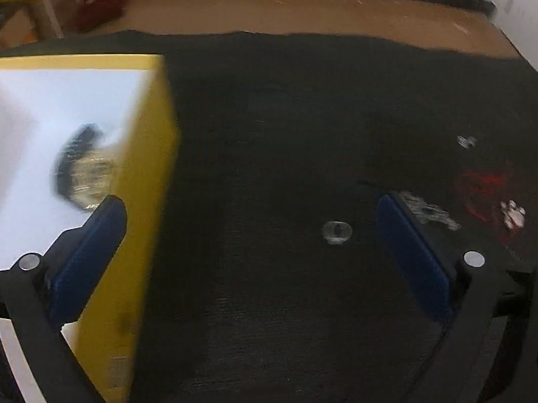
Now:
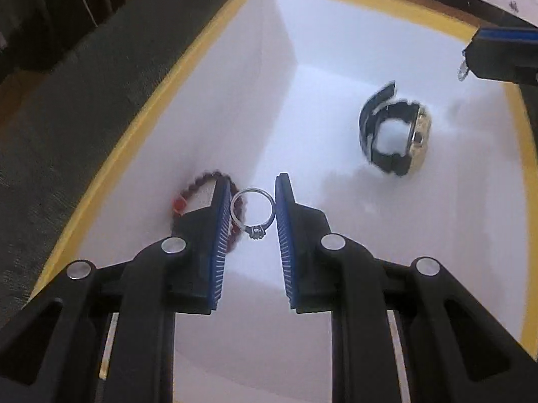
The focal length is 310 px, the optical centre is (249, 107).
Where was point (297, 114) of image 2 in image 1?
[31, 167]
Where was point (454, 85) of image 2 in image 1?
hidden
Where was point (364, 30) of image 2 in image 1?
[56, 84]
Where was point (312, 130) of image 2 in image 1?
[38, 179]
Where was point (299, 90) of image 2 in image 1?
[37, 145]
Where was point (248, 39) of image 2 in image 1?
out of view
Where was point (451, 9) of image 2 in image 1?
out of view
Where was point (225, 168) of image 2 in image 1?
out of view
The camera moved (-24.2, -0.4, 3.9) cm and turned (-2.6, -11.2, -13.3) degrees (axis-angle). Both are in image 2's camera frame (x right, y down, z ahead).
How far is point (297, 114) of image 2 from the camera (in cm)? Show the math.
In image 1: (31, 167)
Lens distortion: too large to triangulate
Depth by eye ≈ 29.1 cm
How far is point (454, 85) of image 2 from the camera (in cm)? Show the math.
In image 1: hidden, so can't triangulate
Depth by eye ≈ 27.0 cm
